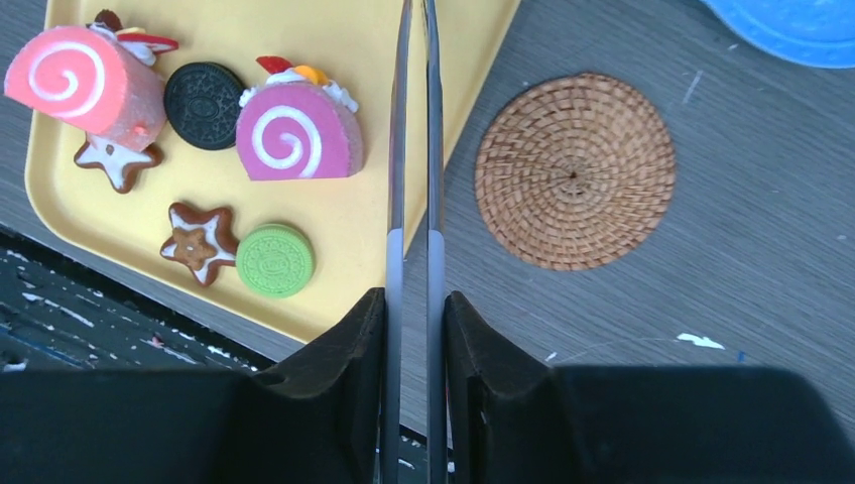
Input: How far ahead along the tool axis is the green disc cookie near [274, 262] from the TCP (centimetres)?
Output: Roughly 7.4 cm.
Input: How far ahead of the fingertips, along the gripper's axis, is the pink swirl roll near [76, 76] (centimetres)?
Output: Roughly 11.2 cm.
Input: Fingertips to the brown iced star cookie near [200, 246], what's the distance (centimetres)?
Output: Roughly 16.0 cm.
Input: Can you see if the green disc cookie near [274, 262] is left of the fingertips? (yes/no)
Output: Yes.
